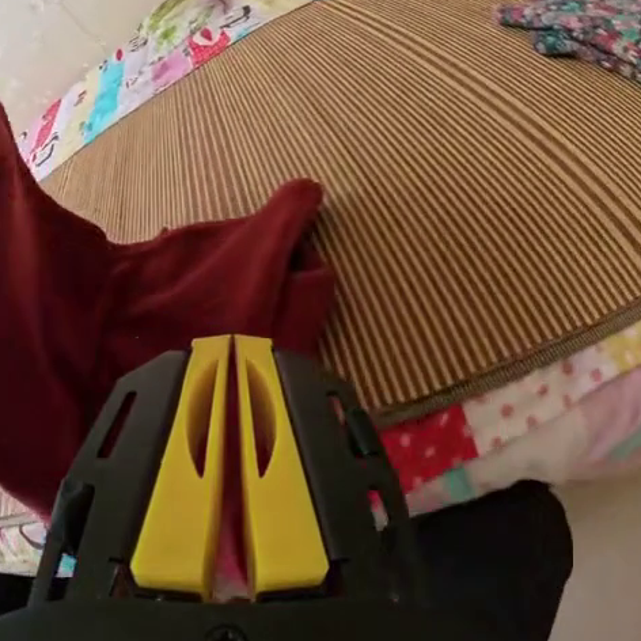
[request] What's the camera depth reading for pixel (273, 154) (centimetres)? Just the number.
[reply] 43.2
[request] Find the distance between pixel (440, 482) and the camera. Answer in centimetres. Just the number.
[reply] 23.1
[request] What's the camera depth reading for pixel (413, 49) (centimetres)? Just the number.
[reply] 44.7
[request] What's the camera depth reading for pixel (514, 455) (centimetres)? Just the number.
[reply] 22.2
[request] Determine whether pixel (11, 547) is positioned farther from the camera than pixel (356, 45). Reply YES or NO.
[reply] NO
